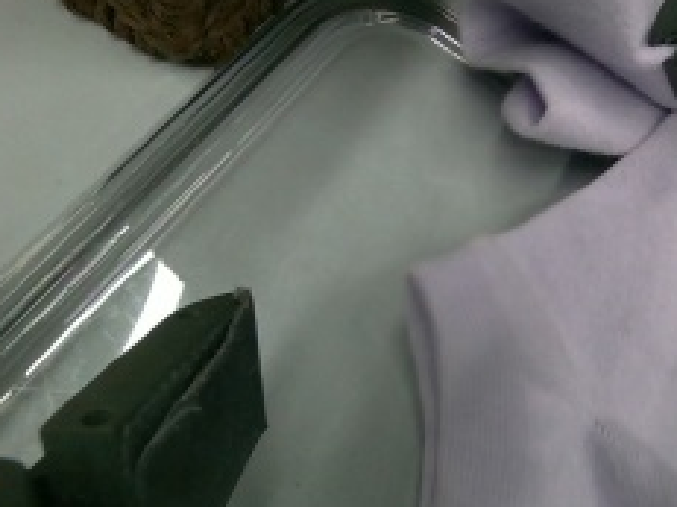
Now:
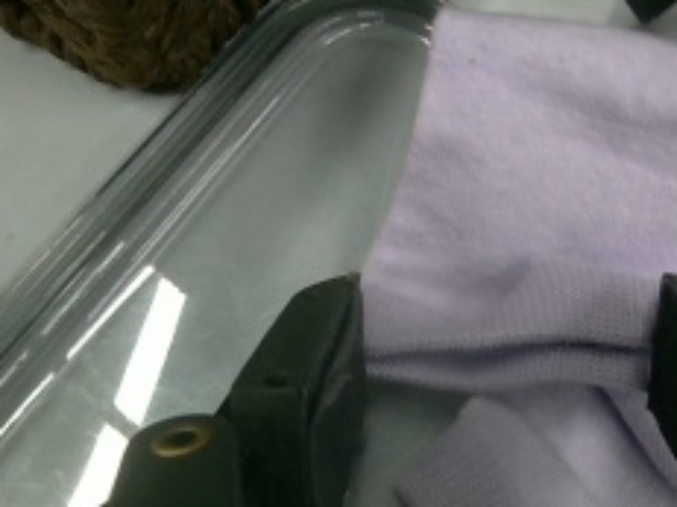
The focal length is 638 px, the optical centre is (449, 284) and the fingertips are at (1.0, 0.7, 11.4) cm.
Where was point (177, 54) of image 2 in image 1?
[217, 32]
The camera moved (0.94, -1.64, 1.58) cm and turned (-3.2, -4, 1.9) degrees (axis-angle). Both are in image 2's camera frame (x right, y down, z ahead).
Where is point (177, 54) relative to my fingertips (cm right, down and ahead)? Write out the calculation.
In image 1: (217, 32)
Lens distortion: small
Without the rotation = (217, 32) rotated by (3.2, 4, -1.9) degrees = (253, 3)
Shift in x = 253 - 177 = 76 px
Pixels from centre = 253 - 449 = -196 px
Depth = (focal length * move right - pixels from centre * move ahead) / shift = (638 * 0.94 - (-196) * 1.58) / 76 = (599.72 - (-309.68)) / 76 = 909.4 / 76 = 12.0 cm
Right of the camera = (x - centre x) * depth / focal length = (177 - 449) * 12.0 / 638 = -5.1 cm
Down from the camera = (y - centre y) * depth / focal length = (54 - 284) * 12.0 / 638 = -4.3 cm
Offset = (right, down, depth) - fingertips = (-5.1, -4.3, 12.0) - (1.0, 0.7, 11.4) = (-6.1, -5.0, 0.6) cm
Is that point where the fingertips would close? no
